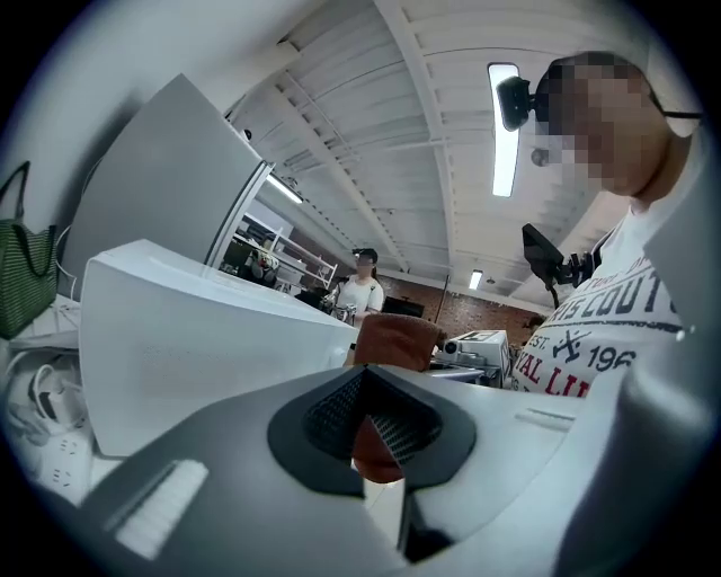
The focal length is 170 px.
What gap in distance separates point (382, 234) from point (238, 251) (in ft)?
9.370

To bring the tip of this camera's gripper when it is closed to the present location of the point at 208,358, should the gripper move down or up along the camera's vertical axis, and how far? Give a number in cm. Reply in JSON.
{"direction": "down", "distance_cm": 3.6}

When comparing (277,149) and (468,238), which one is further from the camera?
(468,238)

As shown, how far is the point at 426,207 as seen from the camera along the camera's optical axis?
259.1cm

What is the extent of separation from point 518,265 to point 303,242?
5.345m

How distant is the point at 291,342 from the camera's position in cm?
25.5

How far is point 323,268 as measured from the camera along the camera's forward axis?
4.634 metres

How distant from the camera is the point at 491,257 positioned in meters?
3.062

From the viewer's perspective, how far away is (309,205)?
12.362 ft

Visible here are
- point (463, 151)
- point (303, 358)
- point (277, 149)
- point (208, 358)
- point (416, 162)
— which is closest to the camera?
point (208, 358)

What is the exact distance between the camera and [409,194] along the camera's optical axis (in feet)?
7.999

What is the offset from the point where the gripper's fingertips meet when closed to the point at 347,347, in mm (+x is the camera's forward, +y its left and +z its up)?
(286, 42, -100)

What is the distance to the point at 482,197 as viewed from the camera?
6.161ft

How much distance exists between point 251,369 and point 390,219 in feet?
11.514

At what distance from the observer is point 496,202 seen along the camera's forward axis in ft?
5.998

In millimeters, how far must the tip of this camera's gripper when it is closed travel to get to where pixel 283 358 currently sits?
204

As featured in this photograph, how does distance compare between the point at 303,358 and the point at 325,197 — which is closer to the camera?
the point at 303,358

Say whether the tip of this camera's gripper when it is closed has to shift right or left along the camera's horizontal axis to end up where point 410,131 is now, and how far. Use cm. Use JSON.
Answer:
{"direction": "right", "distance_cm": 52.0}

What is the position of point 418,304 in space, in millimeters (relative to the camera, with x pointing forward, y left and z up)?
(4706, -1627, -588)

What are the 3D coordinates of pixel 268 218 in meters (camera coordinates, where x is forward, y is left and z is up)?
(4.026, 2.464, 1.762)

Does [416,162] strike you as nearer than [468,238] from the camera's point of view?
Yes

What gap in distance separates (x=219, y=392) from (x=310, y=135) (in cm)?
266.9

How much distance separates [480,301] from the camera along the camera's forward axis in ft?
13.962

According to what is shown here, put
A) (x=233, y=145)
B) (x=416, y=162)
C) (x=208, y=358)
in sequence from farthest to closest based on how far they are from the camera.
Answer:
(x=416, y=162), (x=233, y=145), (x=208, y=358)

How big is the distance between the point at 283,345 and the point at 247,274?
6.495 ft

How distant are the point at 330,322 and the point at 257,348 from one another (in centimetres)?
16.4

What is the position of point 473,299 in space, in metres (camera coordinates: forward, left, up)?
(4.348, -3.204, -0.427)
